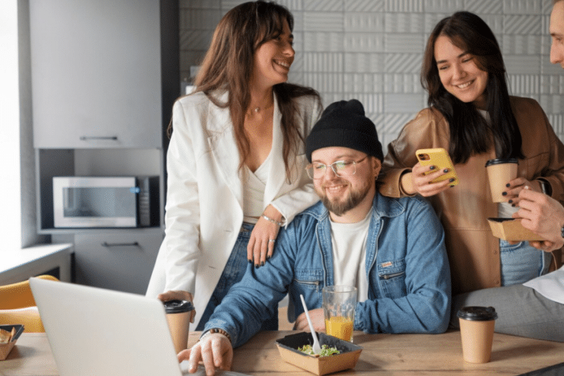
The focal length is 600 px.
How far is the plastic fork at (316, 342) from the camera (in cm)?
142.6
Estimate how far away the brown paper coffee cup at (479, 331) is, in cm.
140.6
